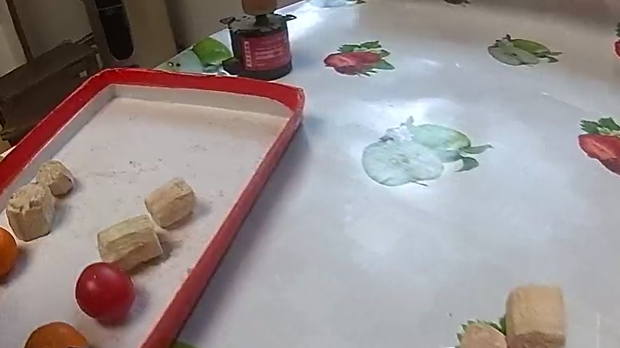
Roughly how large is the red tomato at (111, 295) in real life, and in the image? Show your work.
Physical size ≈ 3.2 cm
Endpoints: (77, 278), (131, 305)
Size in pixels = √((131 − 77)² + (305 − 278)²) = 60 px
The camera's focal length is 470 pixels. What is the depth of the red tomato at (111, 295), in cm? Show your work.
Distance from the camera = focal length × physical size / size in pixels = 470 × 3.2 / 60 = 25.1 cm
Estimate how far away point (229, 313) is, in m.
0.249
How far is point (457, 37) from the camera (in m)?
0.482
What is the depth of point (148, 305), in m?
0.257
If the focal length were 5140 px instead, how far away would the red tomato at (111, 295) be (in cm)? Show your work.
Distance from the camera = focal length × physical size / size in pixels = 5140 × 3.2 / 60 = 274.1 cm
